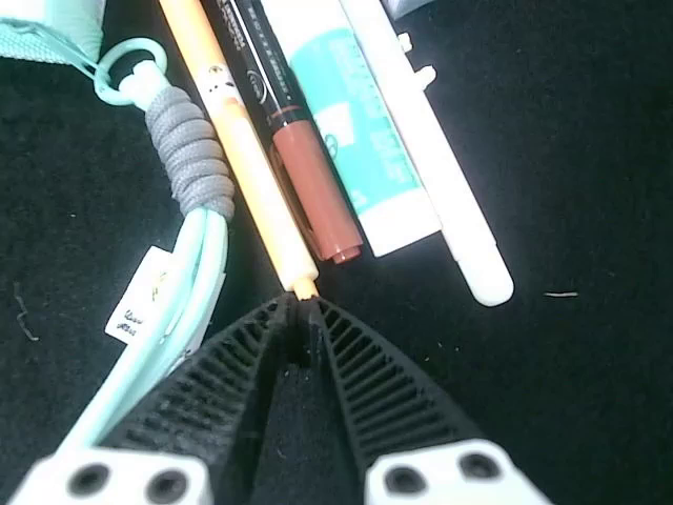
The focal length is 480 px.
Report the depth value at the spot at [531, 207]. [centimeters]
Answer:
14.1 cm
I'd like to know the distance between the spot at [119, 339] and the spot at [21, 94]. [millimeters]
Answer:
83 mm
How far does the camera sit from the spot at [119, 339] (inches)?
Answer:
5.6 in
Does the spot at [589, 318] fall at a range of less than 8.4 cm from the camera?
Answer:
no
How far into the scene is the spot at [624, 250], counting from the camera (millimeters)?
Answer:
139 mm
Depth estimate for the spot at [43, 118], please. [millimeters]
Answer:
148 mm
